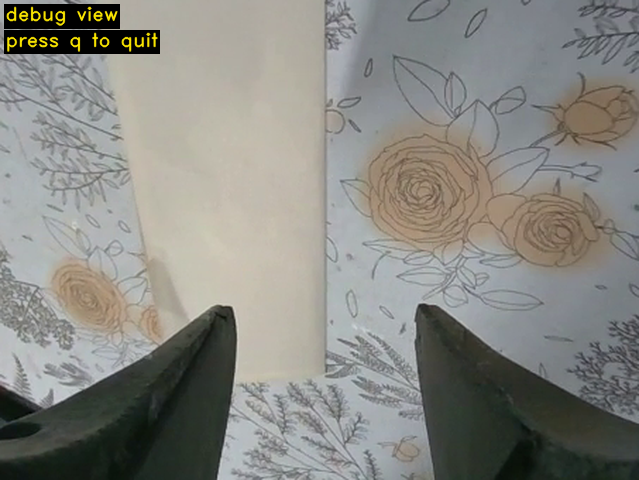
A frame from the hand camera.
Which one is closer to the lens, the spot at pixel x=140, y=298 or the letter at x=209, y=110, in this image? the letter at x=209, y=110
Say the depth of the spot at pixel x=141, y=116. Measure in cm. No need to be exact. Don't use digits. eighteen centimetres
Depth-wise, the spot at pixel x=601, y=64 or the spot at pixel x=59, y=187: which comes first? the spot at pixel x=601, y=64
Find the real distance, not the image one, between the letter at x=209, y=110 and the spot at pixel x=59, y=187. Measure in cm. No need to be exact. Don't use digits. ten centimetres
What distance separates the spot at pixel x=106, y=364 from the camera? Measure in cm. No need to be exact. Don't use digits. thirty-one centimetres
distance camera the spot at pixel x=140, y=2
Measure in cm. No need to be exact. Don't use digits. seventeen centimetres
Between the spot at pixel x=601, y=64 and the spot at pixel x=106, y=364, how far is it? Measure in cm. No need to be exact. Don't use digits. twenty-six centimetres
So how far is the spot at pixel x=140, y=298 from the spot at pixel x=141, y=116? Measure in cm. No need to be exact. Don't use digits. eleven centimetres
